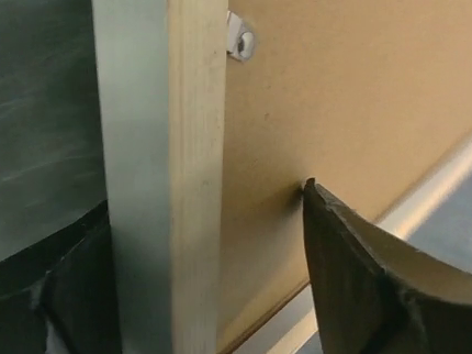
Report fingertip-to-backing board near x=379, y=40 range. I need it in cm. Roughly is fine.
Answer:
9
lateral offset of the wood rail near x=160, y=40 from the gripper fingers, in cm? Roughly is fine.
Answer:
left: 1
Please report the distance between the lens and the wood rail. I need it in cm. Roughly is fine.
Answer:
9
